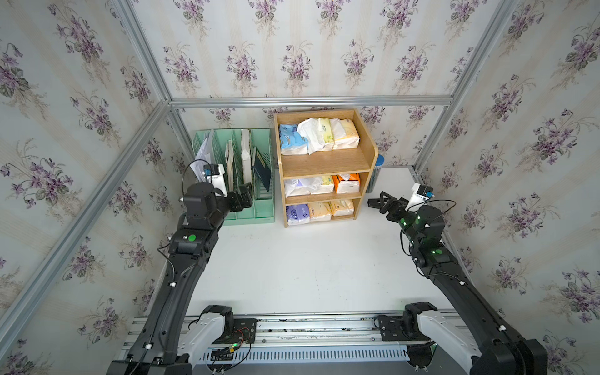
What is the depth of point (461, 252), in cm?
96.2
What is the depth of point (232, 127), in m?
1.08
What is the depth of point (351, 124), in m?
0.87
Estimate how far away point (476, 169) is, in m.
0.88
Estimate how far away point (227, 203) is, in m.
0.62
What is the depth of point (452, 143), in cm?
101.3
